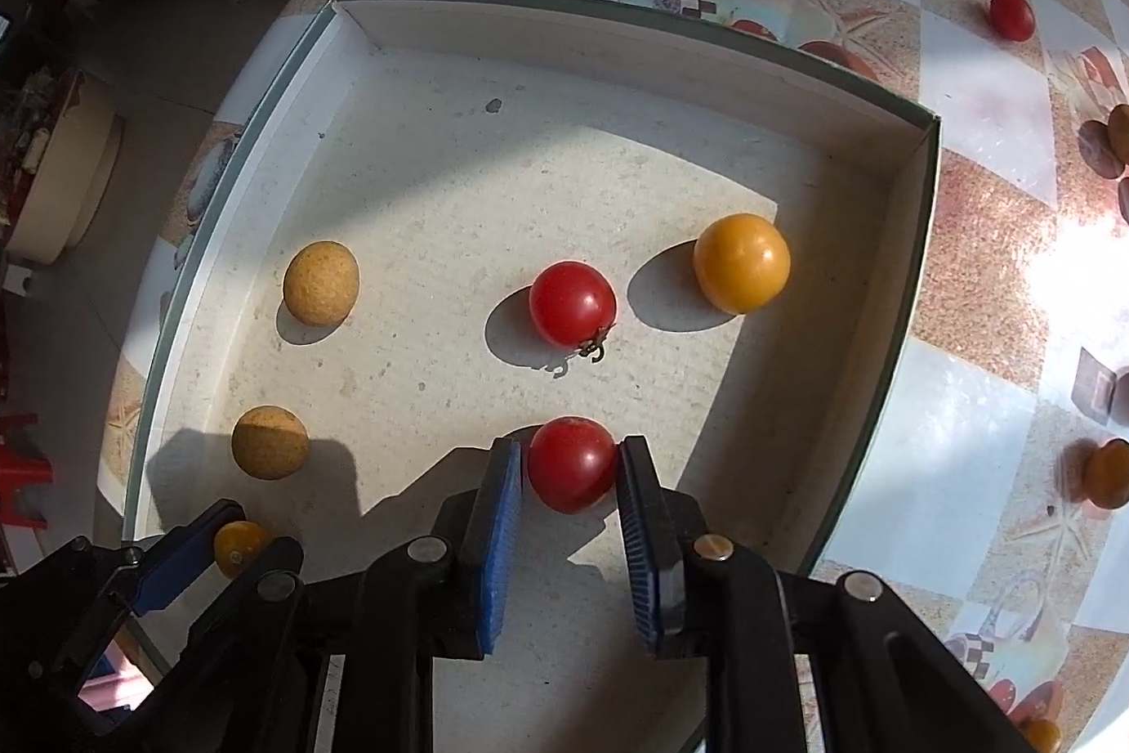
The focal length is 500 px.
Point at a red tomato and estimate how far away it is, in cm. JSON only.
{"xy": [571, 454], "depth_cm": 11.2}
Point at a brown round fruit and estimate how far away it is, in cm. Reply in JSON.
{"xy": [267, 442], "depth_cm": 13.5}
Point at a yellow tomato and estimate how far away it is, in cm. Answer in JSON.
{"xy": [739, 254], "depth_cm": 11.1}
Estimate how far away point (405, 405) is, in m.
0.147
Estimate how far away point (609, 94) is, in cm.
15.0
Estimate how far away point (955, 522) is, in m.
0.105
